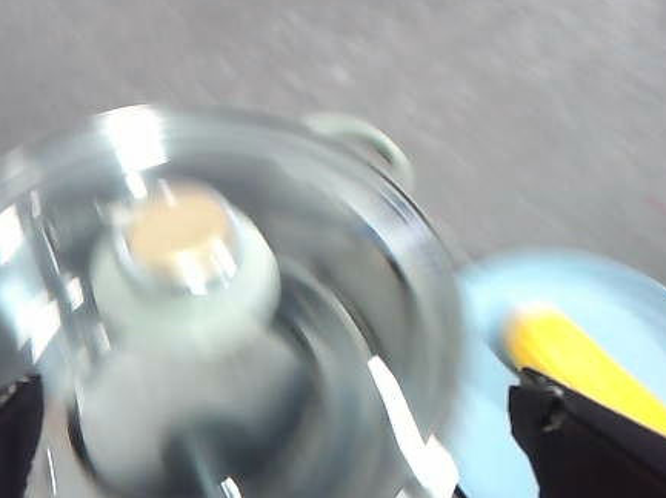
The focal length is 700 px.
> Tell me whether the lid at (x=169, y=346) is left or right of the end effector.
left
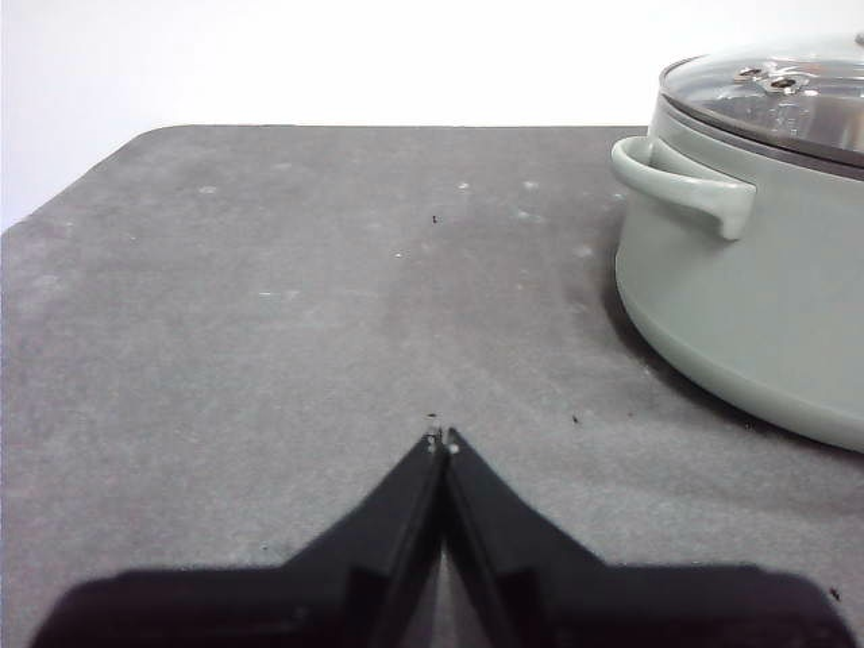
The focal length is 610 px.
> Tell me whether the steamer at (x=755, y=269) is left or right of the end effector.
right
